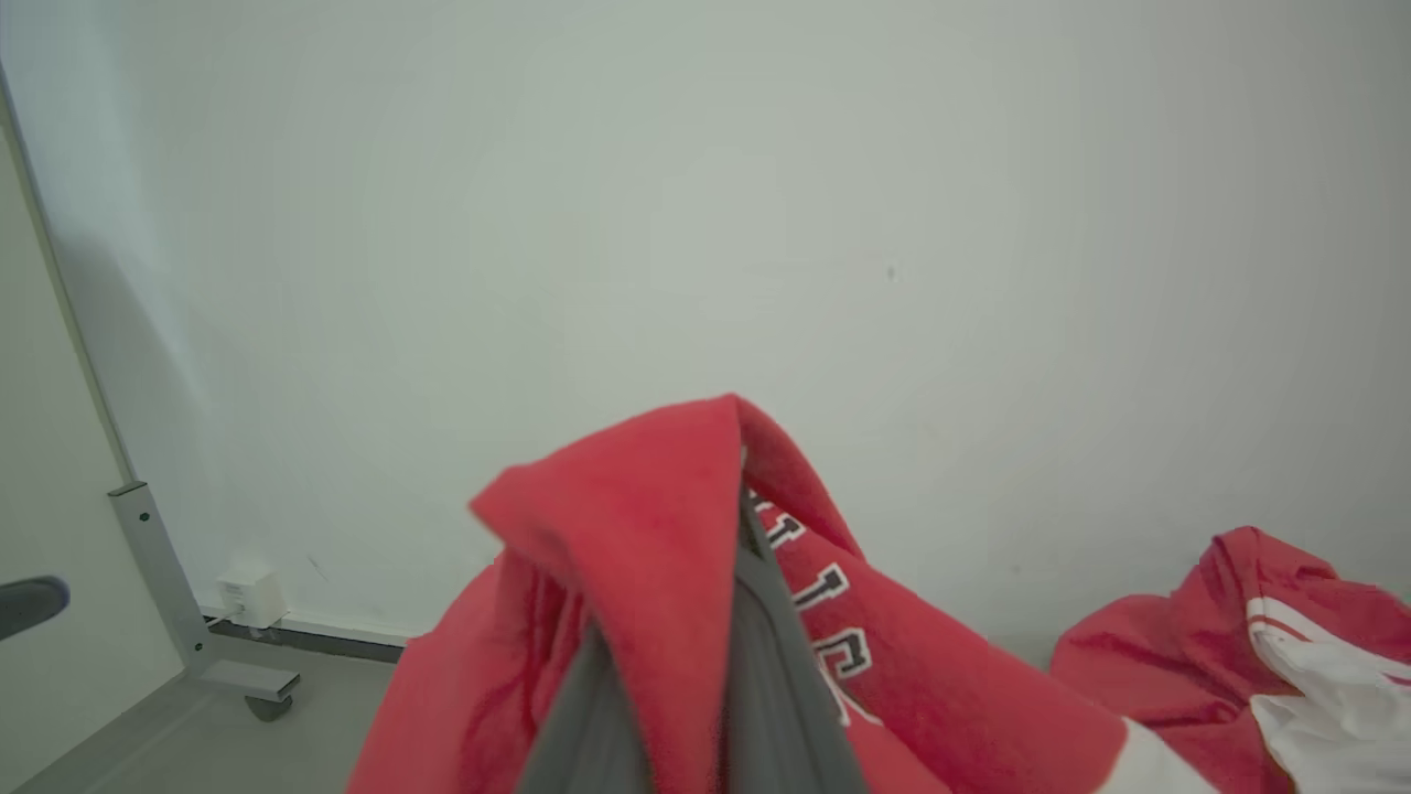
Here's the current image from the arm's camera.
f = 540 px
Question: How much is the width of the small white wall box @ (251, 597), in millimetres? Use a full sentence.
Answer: The estimated width of the small white wall box @ (251, 597) is 95 mm.

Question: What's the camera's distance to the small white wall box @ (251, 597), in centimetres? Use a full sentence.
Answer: Along the camera's viewing axis, the small white wall box @ (251, 597) is 86.8 cm out.

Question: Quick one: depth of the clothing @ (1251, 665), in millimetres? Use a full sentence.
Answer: In camera coordinates, the clothing @ (1251, 665) has a depth of 252 mm.

